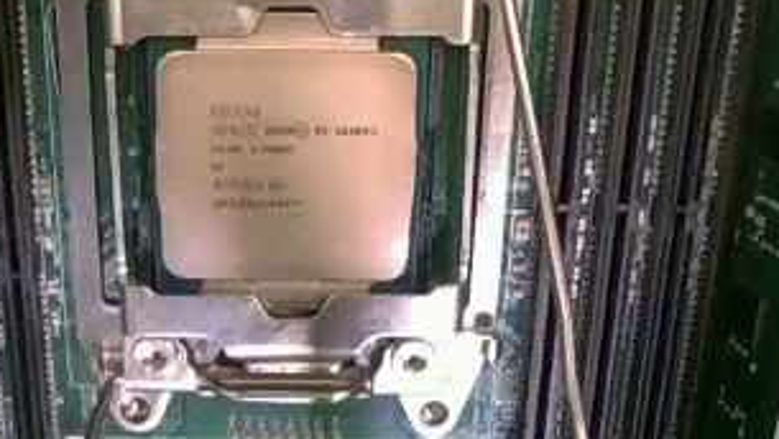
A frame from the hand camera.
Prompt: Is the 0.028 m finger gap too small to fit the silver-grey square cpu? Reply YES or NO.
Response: YES

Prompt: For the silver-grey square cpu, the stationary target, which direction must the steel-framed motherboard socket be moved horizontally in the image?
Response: right

